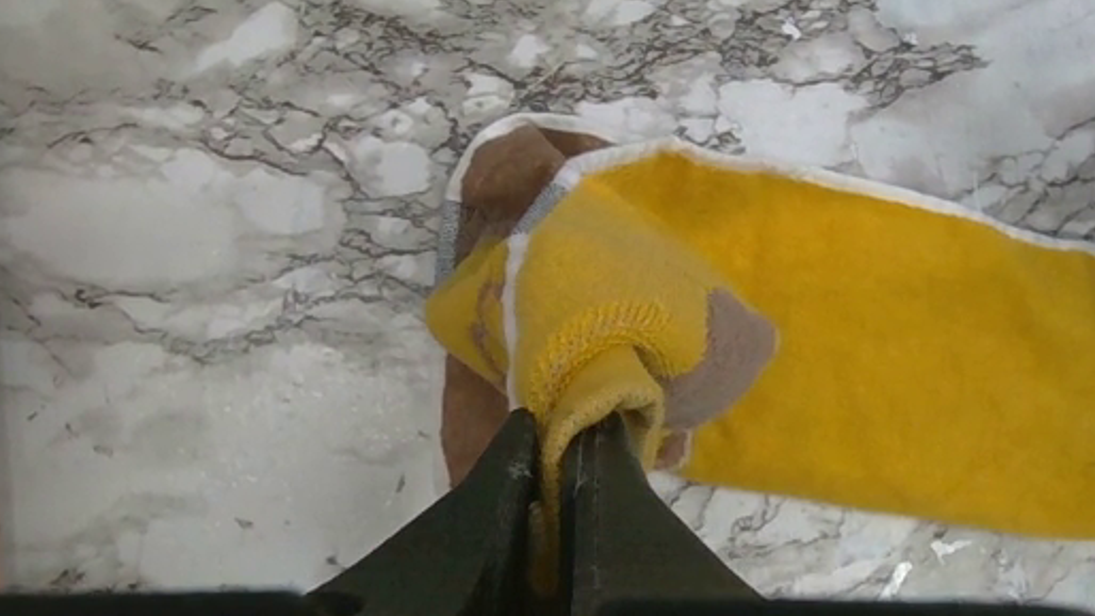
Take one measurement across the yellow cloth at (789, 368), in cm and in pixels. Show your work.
Physical size ≈ 12.8 cm
Endpoints: (781, 494), (803, 171)
Size in the image = sqrt((803 - 781)^2 + (494 - 171)^2) = 324 px
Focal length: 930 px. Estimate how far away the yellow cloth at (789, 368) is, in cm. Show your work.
Depth = focal length * physical size / size in the image = 930 * 12.8 / 324 = 36.7 cm
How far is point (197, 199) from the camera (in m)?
0.332
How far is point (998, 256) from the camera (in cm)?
38.3
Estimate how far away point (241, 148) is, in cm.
33.7
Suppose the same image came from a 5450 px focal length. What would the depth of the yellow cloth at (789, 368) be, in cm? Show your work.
Depth = focal length * physical size / size in the image = 5450 * 12.8 / 324 = 215.3 cm
